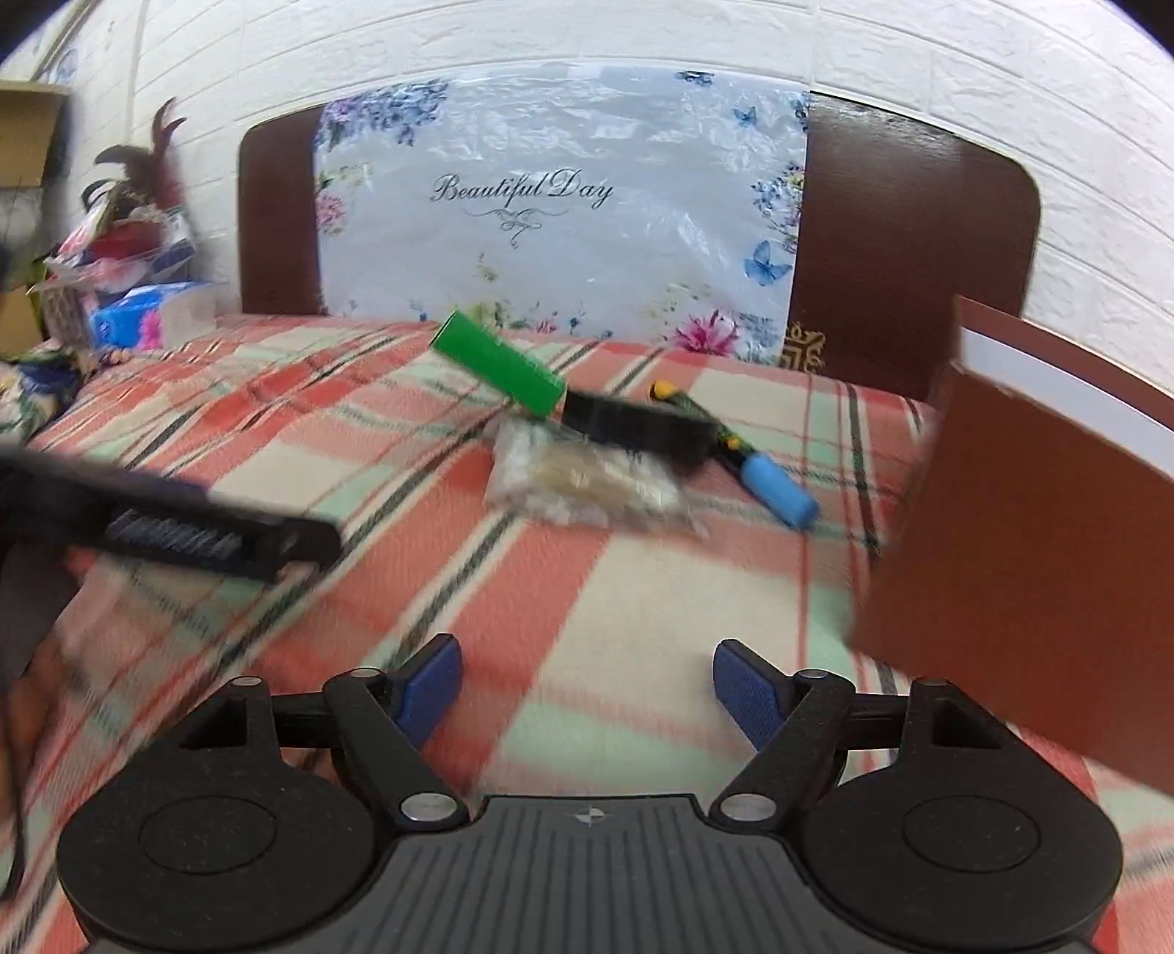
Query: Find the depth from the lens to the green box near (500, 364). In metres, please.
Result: Somewhere near 0.212 m.
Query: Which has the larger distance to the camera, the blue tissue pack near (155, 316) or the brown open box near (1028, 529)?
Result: That would be the blue tissue pack.
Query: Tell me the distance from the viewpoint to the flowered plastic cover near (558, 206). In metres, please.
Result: It's 0.386 m away.
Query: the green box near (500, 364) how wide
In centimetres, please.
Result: 1.9 cm wide.
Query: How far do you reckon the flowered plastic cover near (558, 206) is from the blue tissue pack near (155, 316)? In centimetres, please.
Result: The distance is about 40.7 cm.
